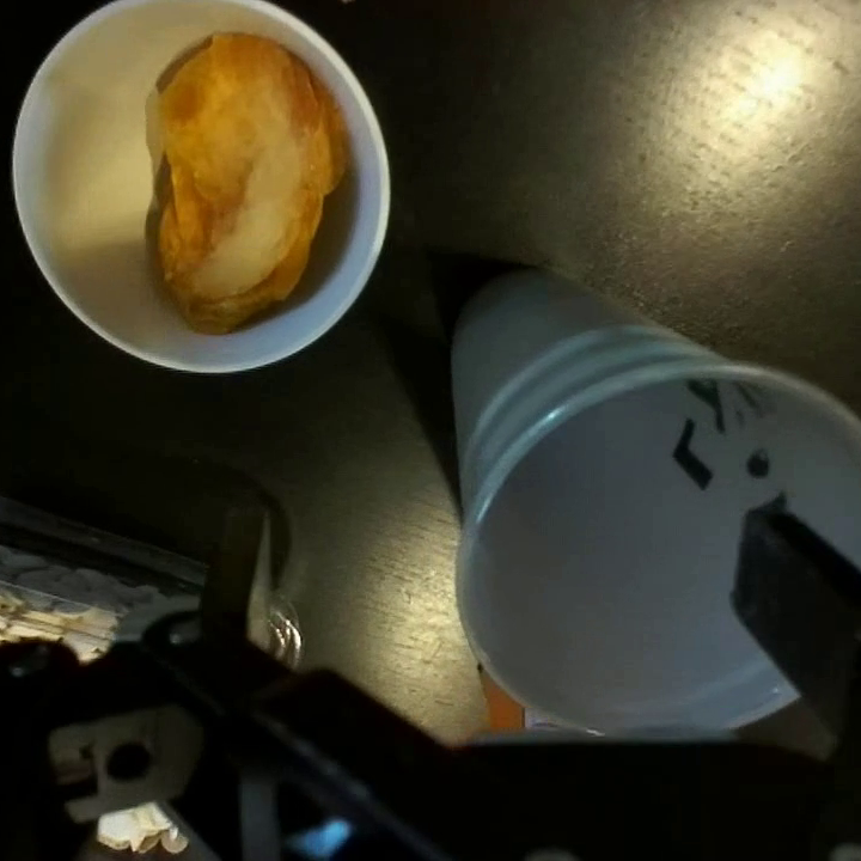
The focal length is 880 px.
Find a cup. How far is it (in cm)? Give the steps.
Location: (84, 159)
Endpoints: (14, 186), (389, 186)
Apparent span = 389 - 14 = 375 px
True span ≈ 11.4 cm
Depth = focal length · true span / apparent span = 880 · 11.4 / 375 = 26.8 cm
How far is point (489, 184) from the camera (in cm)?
32.8
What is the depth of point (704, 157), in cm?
32.3
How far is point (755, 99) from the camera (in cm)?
31.5
